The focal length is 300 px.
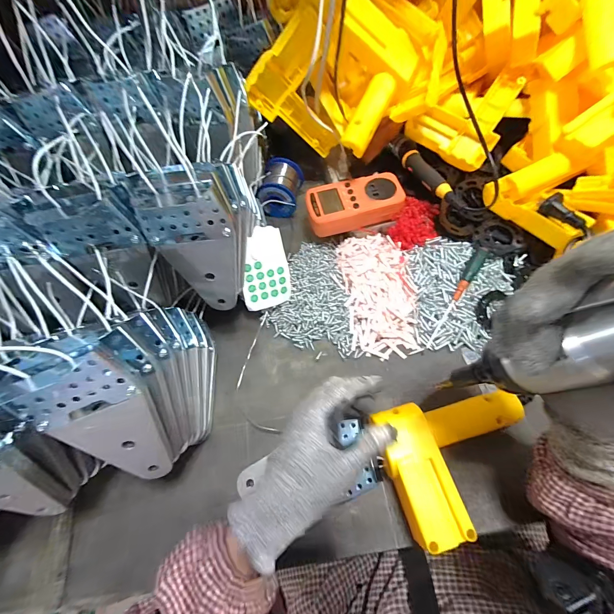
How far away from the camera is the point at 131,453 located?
0.24m

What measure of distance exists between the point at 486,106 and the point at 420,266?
233mm

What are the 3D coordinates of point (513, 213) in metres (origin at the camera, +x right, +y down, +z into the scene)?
(0.254, -0.115, 0.368)

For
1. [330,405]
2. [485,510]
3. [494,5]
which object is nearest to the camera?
[330,405]

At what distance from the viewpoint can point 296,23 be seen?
0.33 metres

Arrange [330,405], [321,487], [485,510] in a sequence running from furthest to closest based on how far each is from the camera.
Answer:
1. [485,510]
2. [330,405]
3. [321,487]

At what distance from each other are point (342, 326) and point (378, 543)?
0.22 meters

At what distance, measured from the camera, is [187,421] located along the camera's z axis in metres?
0.28

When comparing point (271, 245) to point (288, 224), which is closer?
point (271, 245)

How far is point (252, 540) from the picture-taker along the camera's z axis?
21.0 cm

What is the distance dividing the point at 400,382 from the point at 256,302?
0.20 m

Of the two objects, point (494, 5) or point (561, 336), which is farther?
point (494, 5)

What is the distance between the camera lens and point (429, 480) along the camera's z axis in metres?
0.26

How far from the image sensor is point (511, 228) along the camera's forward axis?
385mm

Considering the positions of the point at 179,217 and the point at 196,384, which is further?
the point at 196,384

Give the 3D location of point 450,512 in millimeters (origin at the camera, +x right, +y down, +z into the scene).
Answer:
(121, 173, 252)

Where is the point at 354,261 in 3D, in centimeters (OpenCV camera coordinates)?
(6.4, -6.1, 40.4)

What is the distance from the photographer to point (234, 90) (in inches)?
13.87

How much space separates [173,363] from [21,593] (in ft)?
0.89

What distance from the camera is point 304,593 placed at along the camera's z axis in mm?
420

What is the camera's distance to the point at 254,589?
8.62 inches

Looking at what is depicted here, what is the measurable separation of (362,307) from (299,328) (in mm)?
84

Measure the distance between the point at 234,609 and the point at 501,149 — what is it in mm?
579
